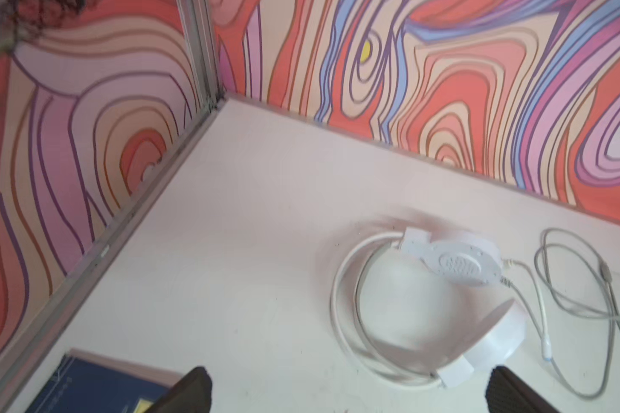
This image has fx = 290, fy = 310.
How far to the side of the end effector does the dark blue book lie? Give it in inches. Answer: left: 9.2 inches
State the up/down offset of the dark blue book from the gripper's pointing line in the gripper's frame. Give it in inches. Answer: down: 6.5 inches
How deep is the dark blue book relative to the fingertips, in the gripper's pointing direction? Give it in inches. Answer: approx. 4.2 inches
